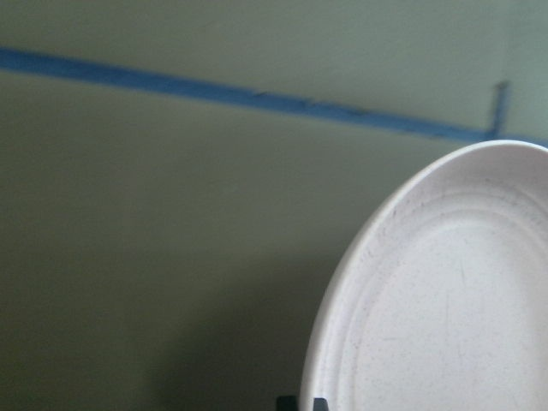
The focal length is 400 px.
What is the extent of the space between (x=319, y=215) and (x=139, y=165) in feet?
0.329

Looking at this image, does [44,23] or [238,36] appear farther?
[238,36]

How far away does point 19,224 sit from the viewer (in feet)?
0.587

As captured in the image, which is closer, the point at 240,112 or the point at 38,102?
the point at 38,102

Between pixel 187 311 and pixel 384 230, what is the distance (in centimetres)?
10.6

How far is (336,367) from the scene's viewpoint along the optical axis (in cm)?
17.0

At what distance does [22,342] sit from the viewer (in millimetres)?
179

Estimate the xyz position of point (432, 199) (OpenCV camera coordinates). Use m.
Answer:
(0.075, -0.004, 0.188)

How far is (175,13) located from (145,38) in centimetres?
2.0

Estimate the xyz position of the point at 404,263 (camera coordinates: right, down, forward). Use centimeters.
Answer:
(6.2, 2.6, 18.9)

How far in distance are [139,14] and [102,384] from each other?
18.0 centimetres

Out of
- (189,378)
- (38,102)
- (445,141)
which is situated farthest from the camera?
(445,141)

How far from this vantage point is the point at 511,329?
0.215m

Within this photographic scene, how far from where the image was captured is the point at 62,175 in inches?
7.25

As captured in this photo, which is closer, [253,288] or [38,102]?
[38,102]

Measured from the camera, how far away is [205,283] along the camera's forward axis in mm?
205

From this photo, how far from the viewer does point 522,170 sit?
0.197 metres

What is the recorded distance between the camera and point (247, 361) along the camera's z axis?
0.698 ft

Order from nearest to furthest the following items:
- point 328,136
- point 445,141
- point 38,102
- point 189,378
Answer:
point 38,102
point 189,378
point 328,136
point 445,141

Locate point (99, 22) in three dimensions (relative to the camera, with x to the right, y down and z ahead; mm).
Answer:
(-83, -88, 189)

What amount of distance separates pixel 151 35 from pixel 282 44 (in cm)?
6.8

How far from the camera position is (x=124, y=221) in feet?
0.632

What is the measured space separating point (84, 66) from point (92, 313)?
11.7 cm
